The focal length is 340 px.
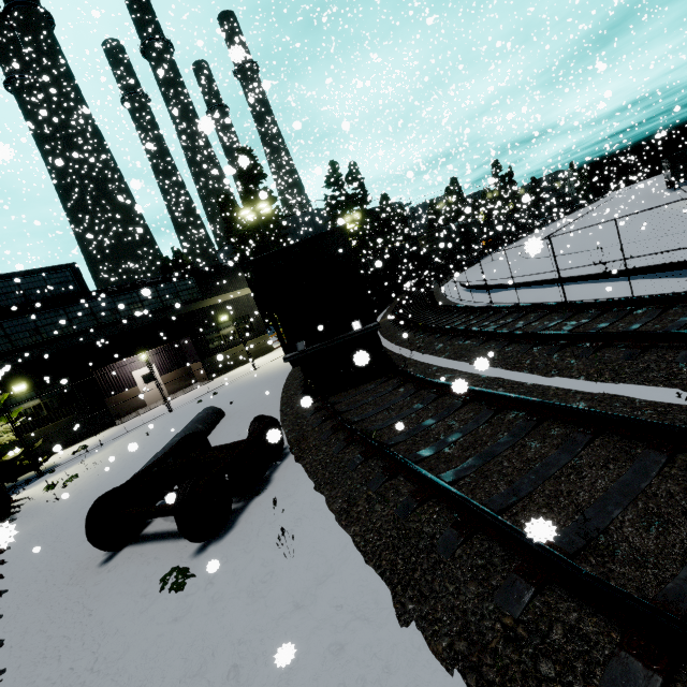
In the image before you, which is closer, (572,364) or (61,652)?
(61,652)

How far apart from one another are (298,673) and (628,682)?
91.7 inches

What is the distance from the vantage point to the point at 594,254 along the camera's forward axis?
16.3 m

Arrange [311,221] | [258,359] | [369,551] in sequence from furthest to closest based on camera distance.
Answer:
[311,221] → [258,359] → [369,551]

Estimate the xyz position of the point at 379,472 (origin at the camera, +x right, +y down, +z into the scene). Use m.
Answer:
(0.52, 1.87, 4.97)

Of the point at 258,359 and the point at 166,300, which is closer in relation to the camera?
the point at 166,300

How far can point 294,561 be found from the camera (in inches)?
162

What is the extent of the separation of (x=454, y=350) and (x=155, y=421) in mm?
14681

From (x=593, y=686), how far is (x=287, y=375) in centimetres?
1453

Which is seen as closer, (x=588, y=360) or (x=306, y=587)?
(x=306, y=587)

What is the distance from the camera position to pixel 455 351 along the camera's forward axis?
9.79m

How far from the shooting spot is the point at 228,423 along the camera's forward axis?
37.6 feet

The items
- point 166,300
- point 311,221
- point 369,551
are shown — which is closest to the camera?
point 369,551

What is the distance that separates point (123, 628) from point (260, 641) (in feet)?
6.83

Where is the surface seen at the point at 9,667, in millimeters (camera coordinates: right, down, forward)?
(-3860, 3736, 3965)

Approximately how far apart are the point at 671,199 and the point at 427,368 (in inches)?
1478

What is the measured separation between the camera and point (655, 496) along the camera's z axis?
313 centimetres

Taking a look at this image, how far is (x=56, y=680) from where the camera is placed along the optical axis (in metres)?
3.61

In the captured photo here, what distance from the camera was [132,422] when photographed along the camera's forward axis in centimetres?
1905

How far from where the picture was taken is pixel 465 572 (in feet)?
10.1

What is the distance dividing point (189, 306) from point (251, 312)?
482 centimetres

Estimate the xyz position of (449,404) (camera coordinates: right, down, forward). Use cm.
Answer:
(200, 115, 650)

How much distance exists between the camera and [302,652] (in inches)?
119
